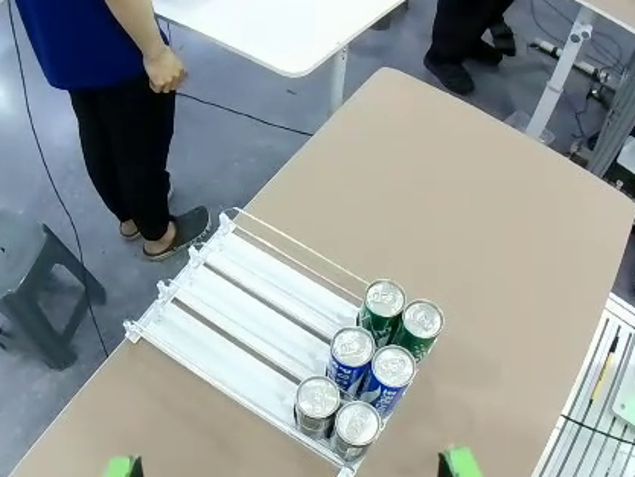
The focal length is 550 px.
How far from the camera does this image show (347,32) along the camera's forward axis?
119.6cm

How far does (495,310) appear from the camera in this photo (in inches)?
32.25

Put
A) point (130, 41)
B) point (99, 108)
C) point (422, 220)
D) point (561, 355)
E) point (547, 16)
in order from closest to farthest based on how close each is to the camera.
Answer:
1. point (561, 355)
2. point (422, 220)
3. point (130, 41)
4. point (99, 108)
5. point (547, 16)

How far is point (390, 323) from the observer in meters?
0.663

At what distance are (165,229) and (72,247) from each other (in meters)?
0.405

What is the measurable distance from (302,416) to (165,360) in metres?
0.245

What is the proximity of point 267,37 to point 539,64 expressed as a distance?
1.985 metres

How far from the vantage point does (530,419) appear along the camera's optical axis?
2.384ft

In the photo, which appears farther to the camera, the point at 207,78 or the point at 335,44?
the point at 207,78

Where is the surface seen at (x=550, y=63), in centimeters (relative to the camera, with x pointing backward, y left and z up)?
(-264.3, -123.3, 94.7)

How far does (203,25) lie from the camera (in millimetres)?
1195

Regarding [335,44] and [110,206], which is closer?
[335,44]

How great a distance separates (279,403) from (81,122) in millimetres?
1090

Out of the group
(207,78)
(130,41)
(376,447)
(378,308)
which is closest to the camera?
(378,308)

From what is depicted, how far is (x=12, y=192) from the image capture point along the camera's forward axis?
200.0 centimetres

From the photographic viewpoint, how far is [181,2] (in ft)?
4.096

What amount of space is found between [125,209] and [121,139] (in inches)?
17.29

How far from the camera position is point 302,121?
7.266 ft

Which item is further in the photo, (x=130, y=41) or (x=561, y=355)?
(x=130, y=41)

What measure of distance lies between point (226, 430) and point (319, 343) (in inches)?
7.07

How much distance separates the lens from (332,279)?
83.0 cm

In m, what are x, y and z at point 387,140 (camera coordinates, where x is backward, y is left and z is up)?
(-0.989, -0.128, 0.179)

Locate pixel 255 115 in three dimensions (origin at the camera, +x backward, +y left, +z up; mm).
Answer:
(-2235, 255, 515)
